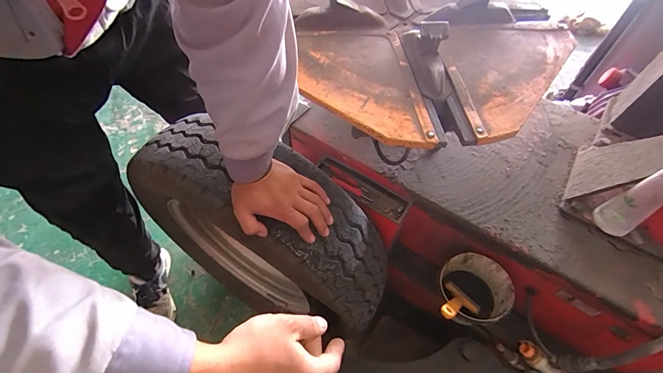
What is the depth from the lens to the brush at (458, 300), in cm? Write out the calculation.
Edges: (440, 308), (480, 308)
True size parallel to the image plane ≈ 7.2 cm
Size in pixels = 480 - 440 = 40 px
Focal length ≈ 330 px
Distance = focal length × true size / size in pixels = 330 × 7.2 / 40 = 59.4 cm
